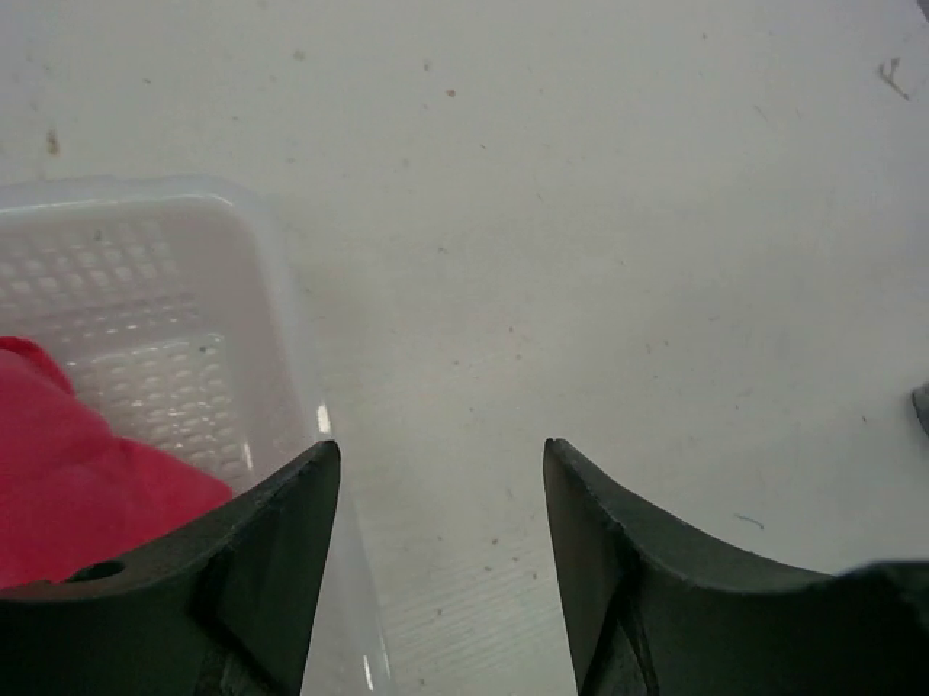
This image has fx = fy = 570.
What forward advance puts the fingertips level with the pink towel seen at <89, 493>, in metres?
0.033 m

